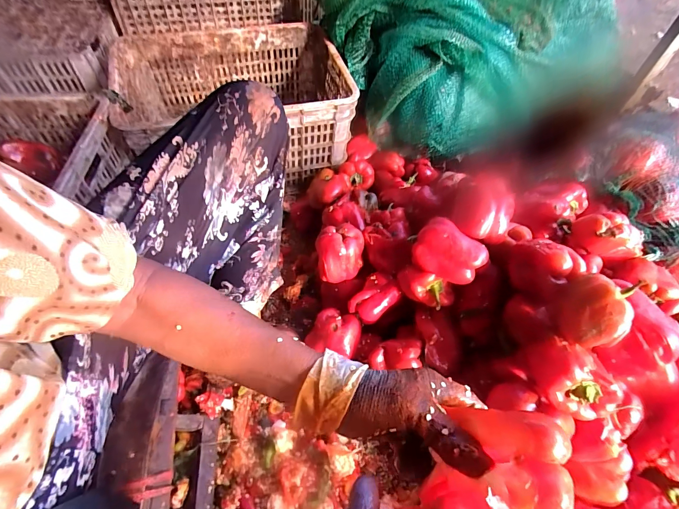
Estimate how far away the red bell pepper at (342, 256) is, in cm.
65.8
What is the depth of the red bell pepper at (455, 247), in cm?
54.6
